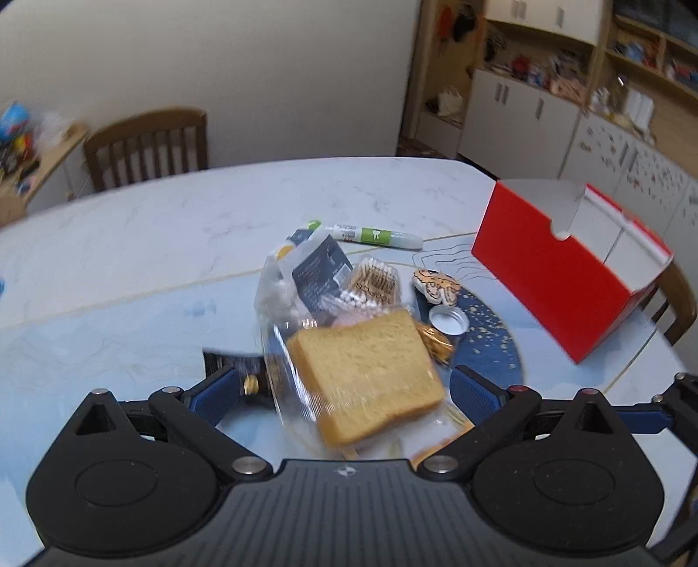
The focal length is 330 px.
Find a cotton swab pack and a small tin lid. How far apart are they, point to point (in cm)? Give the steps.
Cotton swab pack: at (375, 284), depth ≈ 31.3 cm
Small tin lid: at (449, 319), depth ≈ 31.1 cm
Difference across the image ≈ 8.2 cm
Depth difference = 31.3 - 31.1 = 0.2 cm
Distance = sqrt(difference across the image^2 + depth difference^2) = sqrt(8.2^2 + 0.2^2) = 8.2 cm
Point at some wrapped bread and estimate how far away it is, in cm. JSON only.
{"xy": [366, 371], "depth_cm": 21.5}
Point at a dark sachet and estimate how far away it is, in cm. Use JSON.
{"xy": [248, 368], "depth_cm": 22.3}
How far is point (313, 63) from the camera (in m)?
1.012
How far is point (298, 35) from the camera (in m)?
0.910
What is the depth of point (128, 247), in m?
0.363
